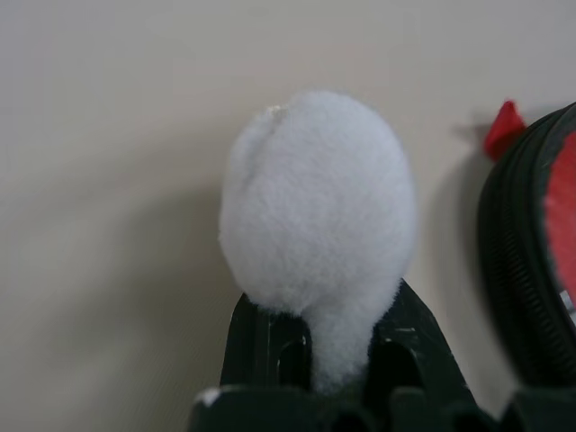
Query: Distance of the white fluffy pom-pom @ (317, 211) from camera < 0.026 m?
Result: no
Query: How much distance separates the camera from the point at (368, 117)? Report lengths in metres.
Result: 0.067 m
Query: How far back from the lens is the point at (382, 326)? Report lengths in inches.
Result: 2.5 in
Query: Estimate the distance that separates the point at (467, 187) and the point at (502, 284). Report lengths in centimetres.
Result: 4.6 cm
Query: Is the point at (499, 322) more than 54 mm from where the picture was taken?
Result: yes
